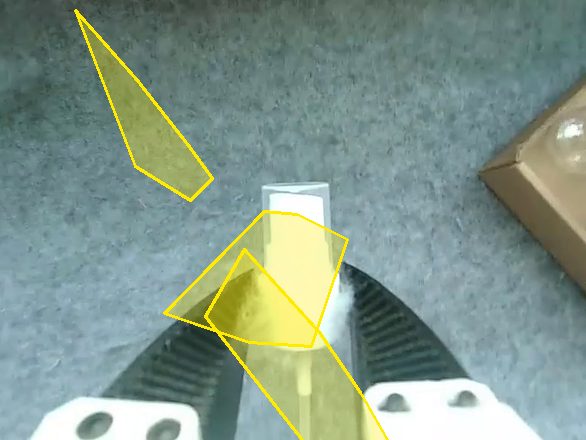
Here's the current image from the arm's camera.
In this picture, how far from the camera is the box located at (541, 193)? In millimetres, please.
approx. 211 millimeters
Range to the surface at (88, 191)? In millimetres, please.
approx. 243 millimeters
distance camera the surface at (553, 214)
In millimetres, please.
approx. 214 millimeters
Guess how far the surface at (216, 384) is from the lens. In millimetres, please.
approx. 86 millimeters
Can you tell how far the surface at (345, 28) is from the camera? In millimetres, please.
approx. 252 millimeters
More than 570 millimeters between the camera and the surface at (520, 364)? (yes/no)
no
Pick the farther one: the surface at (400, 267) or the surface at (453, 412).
the surface at (400, 267)
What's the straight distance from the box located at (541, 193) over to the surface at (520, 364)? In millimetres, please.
approx. 107 millimeters
